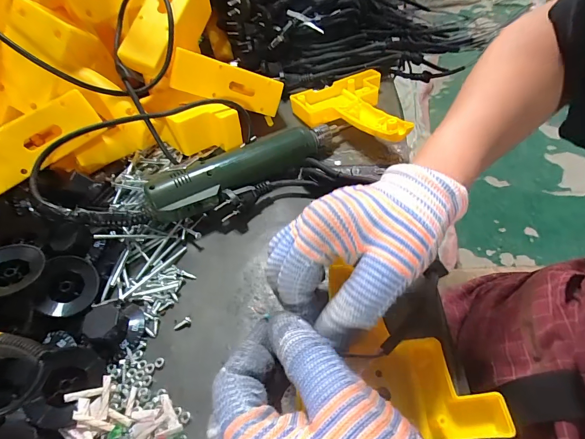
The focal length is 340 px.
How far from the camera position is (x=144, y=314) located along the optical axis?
0.286m

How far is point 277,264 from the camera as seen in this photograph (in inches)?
8.23

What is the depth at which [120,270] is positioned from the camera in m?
0.306

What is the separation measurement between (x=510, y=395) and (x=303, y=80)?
1.378 ft

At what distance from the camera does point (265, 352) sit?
0.171 m

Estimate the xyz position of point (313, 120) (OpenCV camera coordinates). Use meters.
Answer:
(0.026, -0.123, 0.426)

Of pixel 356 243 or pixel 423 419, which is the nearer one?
pixel 356 243

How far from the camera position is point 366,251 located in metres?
0.183

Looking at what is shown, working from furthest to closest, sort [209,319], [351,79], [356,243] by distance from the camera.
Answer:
[351,79] > [209,319] > [356,243]

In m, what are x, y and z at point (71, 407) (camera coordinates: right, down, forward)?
(-0.150, 0.127, 0.234)

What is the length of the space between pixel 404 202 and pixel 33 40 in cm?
37.8

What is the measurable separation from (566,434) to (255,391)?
9.19 inches

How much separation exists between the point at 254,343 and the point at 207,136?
266mm

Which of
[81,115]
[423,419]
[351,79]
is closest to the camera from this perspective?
[423,419]

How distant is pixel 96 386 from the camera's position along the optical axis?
0.245 meters

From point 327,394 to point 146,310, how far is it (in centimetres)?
20.3

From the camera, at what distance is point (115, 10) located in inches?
15.96

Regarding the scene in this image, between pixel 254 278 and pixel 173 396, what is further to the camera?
pixel 254 278

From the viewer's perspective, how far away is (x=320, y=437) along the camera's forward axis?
130 mm

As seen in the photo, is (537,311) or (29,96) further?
(29,96)

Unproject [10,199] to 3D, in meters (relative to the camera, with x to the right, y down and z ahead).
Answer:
(-0.256, -0.018, 0.312)

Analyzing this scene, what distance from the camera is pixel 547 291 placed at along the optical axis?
304 mm

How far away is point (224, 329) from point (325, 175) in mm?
173
